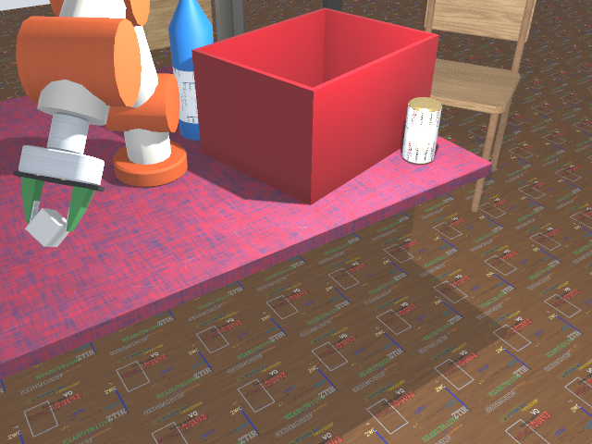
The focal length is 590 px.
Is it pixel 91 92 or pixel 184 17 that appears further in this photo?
pixel 184 17

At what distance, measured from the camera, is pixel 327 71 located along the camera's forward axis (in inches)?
56.06

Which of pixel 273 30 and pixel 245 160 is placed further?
pixel 273 30

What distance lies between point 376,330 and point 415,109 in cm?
90.2

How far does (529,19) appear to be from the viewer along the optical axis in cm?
230.5

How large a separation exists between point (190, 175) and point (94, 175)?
0.439m

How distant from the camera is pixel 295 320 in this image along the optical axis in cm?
188.5

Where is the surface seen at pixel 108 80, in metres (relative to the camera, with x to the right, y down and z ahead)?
(-0.223, -0.169, 0.701)

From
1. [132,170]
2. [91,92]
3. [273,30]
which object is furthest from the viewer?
[273,30]

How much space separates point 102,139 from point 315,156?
0.531 metres

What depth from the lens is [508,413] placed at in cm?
159.6

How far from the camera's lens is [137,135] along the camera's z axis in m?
1.092

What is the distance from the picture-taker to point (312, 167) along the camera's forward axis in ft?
3.391

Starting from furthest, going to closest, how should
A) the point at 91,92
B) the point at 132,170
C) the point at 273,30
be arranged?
1. the point at 273,30
2. the point at 132,170
3. the point at 91,92

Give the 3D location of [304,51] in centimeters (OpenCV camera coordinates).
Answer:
(2.0, -39.2, 135.1)

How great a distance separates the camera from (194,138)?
4.218 ft

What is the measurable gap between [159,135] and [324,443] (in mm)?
903

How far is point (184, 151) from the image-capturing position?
1.173 meters

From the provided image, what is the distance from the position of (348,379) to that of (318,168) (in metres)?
0.848

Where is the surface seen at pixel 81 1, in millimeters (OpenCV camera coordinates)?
(-279, -288, 768)

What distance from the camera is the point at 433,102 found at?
1163mm

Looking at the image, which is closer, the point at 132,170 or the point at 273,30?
the point at 132,170

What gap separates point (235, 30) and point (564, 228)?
5.069ft
